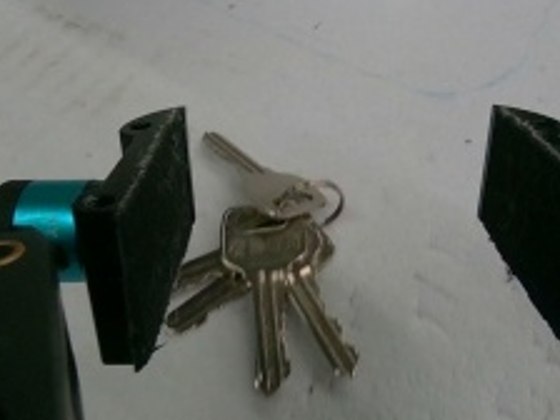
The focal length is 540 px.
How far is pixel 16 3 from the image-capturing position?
0.23 metres

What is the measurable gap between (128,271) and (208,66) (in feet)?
0.44

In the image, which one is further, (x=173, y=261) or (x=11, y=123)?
(x=11, y=123)

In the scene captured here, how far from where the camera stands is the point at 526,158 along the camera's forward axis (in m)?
0.09

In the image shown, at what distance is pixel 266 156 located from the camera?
0.578 feet

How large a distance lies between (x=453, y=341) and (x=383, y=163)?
59mm

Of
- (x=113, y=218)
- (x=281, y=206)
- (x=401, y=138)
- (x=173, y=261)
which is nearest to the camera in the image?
(x=113, y=218)

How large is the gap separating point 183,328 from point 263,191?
45mm

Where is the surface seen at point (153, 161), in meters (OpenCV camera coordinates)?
(-0.021, -0.008, 0.092)

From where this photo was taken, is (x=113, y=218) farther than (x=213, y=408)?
No

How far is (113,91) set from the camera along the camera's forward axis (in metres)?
0.19

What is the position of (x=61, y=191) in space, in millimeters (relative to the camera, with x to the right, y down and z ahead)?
(-36, -3, 89)

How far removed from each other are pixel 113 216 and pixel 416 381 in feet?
0.30

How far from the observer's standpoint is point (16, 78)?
201 mm

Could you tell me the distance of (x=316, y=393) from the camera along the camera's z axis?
0.14 metres

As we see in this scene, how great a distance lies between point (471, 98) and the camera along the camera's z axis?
18.7 cm

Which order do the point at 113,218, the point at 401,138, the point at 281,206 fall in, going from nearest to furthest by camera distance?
the point at 113,218, the point at 281,206, the point at 401,138

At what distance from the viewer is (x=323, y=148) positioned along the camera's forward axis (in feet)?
0.58

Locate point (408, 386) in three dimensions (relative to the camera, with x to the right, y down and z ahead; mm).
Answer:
(32, 43, 135)

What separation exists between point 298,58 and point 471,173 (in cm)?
7.7

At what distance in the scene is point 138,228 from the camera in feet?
0.28

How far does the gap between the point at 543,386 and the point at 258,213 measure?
8.6cm

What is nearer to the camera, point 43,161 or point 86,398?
point 86,398
